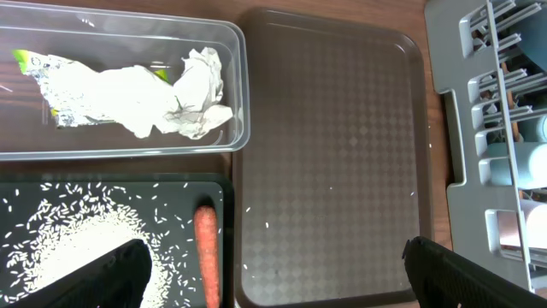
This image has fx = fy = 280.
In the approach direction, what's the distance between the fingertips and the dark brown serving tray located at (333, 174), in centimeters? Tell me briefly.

About 27.5 cm along the axis.

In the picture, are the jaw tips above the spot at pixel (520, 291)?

Yes.

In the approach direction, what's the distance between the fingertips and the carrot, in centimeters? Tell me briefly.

About 18.6 cm along the axis.

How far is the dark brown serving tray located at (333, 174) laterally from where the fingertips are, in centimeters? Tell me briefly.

Roughly 8.5 cm right.

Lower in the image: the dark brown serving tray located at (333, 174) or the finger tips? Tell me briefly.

The finger tips are lower in the image.

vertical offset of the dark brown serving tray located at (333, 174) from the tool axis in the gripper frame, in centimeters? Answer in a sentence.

Shift 13.0 cm down.

